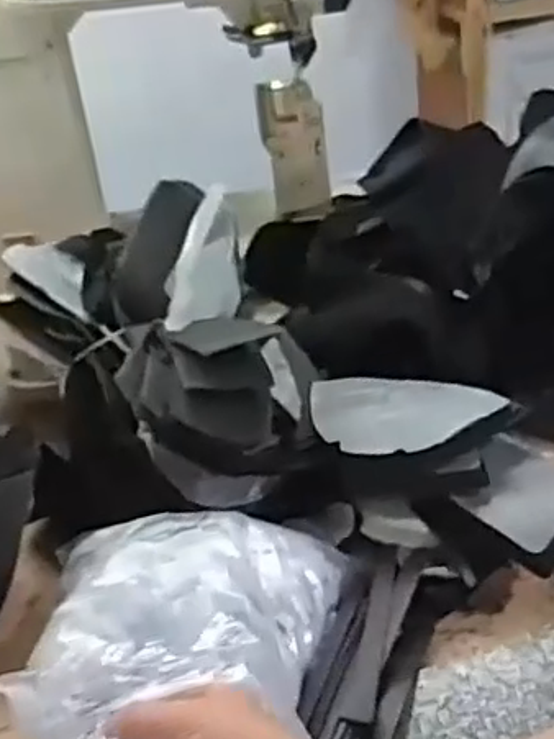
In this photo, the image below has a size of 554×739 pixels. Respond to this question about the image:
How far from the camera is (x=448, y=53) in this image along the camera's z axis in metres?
2.27

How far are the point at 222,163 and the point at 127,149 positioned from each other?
5.98 inches

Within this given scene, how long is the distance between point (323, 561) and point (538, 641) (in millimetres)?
172

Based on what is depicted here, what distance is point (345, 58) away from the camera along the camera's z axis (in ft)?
8.39

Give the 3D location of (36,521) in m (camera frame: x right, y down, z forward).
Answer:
(-0.201, 0.131, 0.830)

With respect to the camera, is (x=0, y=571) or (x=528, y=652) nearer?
(x=528, y=652)

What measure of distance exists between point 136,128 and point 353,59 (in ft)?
3.53

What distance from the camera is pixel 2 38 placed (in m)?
1.04

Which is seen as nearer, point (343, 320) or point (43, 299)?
point (43, 299)

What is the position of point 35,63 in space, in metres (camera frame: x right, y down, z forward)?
(-0.237, -0.299, 1.059)

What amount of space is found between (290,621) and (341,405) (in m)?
0.20

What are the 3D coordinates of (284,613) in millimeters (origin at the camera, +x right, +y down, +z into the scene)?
(5, 171, 660)

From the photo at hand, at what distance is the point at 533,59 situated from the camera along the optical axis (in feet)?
7.59

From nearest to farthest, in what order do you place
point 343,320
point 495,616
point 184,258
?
1. point 495,616
2. point 184,258
3. point 343,320

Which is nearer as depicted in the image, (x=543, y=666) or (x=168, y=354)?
(x=543, y=666)

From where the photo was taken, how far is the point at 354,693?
1.980ft

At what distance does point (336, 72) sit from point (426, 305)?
5.979ft

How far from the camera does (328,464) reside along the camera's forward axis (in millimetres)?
777

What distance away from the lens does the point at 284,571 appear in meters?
0.68

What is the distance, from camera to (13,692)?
55.7 cm

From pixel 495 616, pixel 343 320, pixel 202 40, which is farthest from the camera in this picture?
pixel 202 40

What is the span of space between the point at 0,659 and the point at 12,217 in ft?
1.76

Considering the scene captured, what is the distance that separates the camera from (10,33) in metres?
1.03
